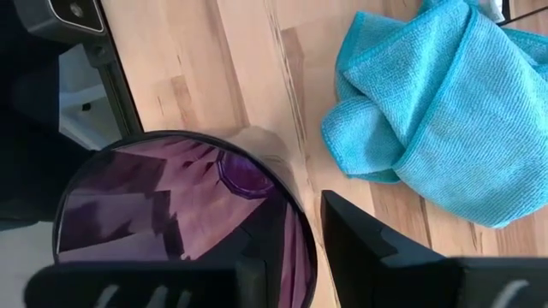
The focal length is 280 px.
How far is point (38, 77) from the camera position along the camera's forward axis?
1.924 feet

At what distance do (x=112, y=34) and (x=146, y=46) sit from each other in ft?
0.105

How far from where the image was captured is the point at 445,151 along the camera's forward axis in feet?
0.645

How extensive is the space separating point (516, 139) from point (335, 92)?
13.0cm

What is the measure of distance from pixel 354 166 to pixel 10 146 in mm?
576

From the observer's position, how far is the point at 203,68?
23.7cm

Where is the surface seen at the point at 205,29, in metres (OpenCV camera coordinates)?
(-0.062, -0.105, 0.230)

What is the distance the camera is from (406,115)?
19.4 centimetres

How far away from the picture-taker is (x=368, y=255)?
6.3cm

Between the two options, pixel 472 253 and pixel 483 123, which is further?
pixel 472 253

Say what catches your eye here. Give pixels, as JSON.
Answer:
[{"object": "purple tumbler", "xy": [179, 213]}]

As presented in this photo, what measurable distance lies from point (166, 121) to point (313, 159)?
136mm

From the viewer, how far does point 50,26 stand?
186 millimetres

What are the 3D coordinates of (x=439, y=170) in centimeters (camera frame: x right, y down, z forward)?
(11.8, 1.1, 20.3)

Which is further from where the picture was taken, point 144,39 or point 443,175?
point 144,39

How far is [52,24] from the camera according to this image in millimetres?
185

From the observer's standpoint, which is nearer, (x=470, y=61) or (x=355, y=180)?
(x=470, y=61)

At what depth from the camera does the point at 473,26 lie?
0.186 m
